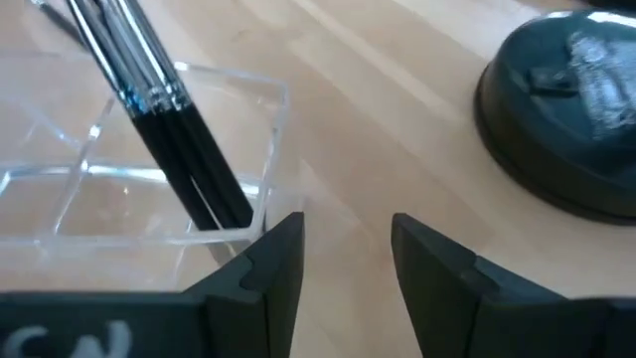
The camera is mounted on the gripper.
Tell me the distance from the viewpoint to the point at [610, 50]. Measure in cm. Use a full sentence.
The estimated depth of the point at [610, 50] from the camera is 16.9 centimetres.
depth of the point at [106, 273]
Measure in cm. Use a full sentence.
The point at [106, 273] lies at roughly 15.5 centimetres from the camera.
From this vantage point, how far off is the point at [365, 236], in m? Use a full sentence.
The distance between the lens and the point at [365, 236] is 0.159 metres.
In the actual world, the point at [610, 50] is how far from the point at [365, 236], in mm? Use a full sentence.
The vector from the point at [610, 50] to the point at [365, 236] has a length of 164 millimetres.
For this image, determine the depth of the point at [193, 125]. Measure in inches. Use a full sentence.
The point at [193, 125] lies at roughly 3.6 inches from the camera.
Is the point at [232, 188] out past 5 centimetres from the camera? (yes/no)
yes
